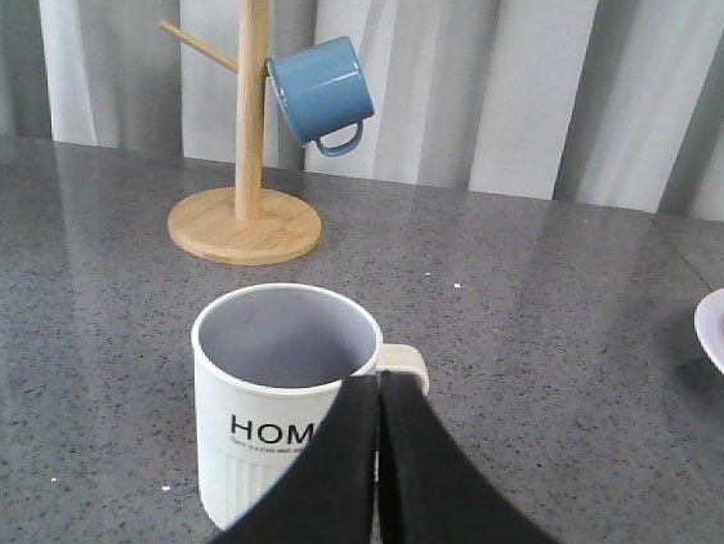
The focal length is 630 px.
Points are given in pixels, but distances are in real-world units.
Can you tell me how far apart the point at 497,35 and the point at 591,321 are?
301 millimetres

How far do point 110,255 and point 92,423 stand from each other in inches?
7.23

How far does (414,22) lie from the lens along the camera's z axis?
0.614 metres

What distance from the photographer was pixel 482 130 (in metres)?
0.667

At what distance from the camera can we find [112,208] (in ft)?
1.873

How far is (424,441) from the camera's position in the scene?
0.088 m

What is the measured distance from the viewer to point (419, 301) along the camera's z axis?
494mm

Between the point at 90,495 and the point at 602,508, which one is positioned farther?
the point at 602,508

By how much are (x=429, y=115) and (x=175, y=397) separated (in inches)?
16.43

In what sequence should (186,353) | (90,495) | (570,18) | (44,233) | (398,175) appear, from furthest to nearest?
1. (398,175)
2. (570,18)
3. (44,233)
4. (186,353)
5. (90,495)

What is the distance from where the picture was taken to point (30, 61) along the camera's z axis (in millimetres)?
681

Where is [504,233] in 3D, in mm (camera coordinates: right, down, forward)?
(139, -37, 612)

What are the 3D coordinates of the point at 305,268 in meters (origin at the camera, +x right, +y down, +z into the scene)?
(-0.046, -0.003, 0.518)

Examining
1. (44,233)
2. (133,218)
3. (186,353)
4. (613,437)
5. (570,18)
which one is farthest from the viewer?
(570,18)

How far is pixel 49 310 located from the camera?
1.433 feet

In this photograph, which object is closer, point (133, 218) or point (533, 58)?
point (133, 218)

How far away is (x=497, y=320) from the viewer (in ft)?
1.581

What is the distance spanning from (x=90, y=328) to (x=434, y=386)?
0.752ft

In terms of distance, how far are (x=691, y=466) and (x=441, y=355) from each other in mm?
165

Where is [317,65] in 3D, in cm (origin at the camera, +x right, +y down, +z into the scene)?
(-3.4, -15.7, 48.2)

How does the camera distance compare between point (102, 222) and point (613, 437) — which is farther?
point (102, 222)

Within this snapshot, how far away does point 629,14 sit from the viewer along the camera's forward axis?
1.980ft

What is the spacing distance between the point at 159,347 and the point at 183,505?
12.9cm
